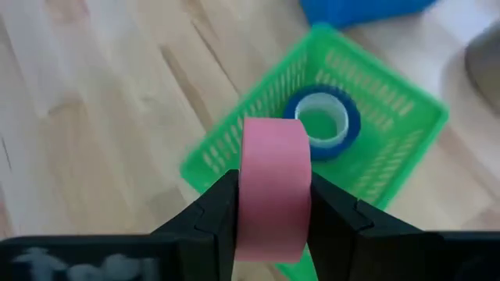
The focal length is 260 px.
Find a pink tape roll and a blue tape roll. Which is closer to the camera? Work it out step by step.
Pink tape roll: at (275, 172), depth ≈ 8.8 cm
Blue tape roll: at (322, 153), depth ≈ 19.3 cm
Comparison: 8.8 < 19.3
Answer: pink tape roll
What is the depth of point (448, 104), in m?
0.228
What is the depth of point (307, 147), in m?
0.094
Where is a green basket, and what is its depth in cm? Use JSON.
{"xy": [403, 115], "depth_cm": 19.3}
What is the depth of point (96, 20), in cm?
27.3
